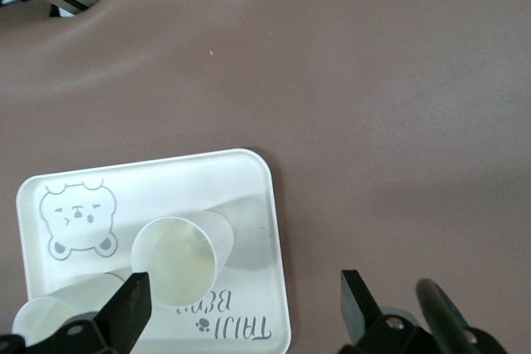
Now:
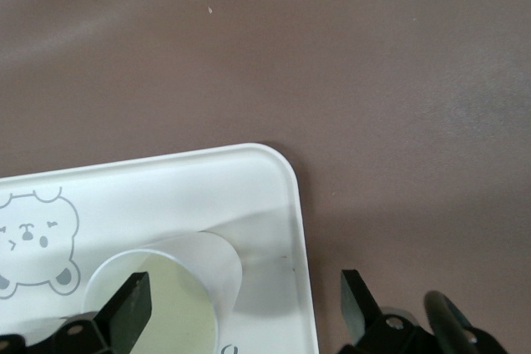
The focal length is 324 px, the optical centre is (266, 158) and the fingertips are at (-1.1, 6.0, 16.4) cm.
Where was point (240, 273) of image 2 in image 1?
[232, 238]
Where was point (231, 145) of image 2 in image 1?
[225, 150]
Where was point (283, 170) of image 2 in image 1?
[262, 167]
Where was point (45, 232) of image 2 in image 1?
[91, 212]
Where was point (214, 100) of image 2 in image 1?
[213, 117]
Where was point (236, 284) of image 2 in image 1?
[229, 245]
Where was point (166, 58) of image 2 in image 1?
[179, 86]
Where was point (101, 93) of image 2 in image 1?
[132, 111]
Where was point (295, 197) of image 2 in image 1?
[270, 186]
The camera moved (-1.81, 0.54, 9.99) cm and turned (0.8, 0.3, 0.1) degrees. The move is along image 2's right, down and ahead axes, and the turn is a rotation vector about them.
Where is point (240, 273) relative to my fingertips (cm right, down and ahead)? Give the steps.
Same point in image 1: (232, 238)
Lens distortion: small
With the camera's turn undone = (232, 238) rotated by (-0.8, -0.3, -0.1) degrees = (230, 243)
Shift in y = 243 − 273 = -30 px
Pixels from centre = 243 − 158 = 85 px
Depth = (focal length × move down − pixels from centre × move ahead) / shift = (324 × 0.54 − 85 × 9.99) / (-30) = (174.96 − 849.15) / (-30) = -674.19 / (-30) = 22.5 cm
Right of the camera = (x − centre x) × depth / focal length = (240 − 266) × 22.5 / 324 = -1.8 cm
Down from the camera = (y − centre y) × depth / focal length = (273 − 158) × 22.5 / 324 = 8.0 cm
From the fingertips = (right, down, depth) − fingertips = (-1.8, 8.0, 22.5) − (-1.1, 6.0, 16.4) = (-0.7, 2.0, 6.1) cm
Between the fingers? no
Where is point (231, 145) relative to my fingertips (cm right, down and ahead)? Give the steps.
Same point in image 1: (225, 150)
Lens distortion: small, but the shift is too small to rely on once the turn is undone
Depth by eye ≈ 23.0 cm
Right of the camera = (x − centre x) × depth / focal length = (231 − 266) × 23.0 / 324 = -2.5 cm
Down from the camera = (y − centre y) × depth / focal length = (145 − 158) × 23.0 / 324 = -0.9 cm
From the fingertips = (right, down, depth) − fingertips = (-2.5, -0.9, 23.0) − (-1.1, 6.0, 16.4) = (-1.4, -6.9, 6.6) cm
Between the fingers? no
